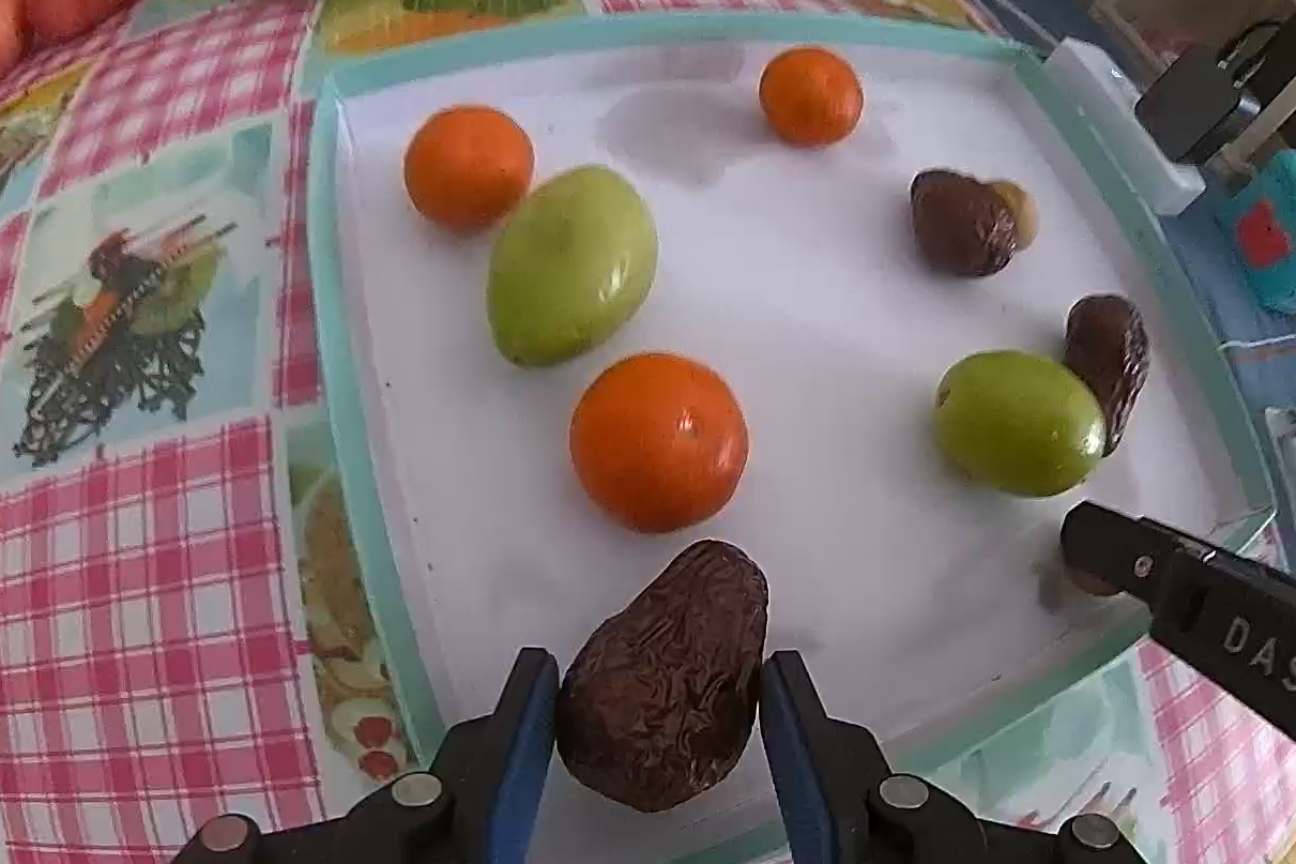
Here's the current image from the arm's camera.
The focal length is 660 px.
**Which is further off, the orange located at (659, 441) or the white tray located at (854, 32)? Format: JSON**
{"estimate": "white tray"}

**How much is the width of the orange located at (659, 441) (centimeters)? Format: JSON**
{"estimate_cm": 3.7}

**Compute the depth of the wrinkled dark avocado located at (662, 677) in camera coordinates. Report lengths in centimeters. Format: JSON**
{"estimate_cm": 11.1}

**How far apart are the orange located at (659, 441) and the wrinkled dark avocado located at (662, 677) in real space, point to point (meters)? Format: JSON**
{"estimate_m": 0.046}

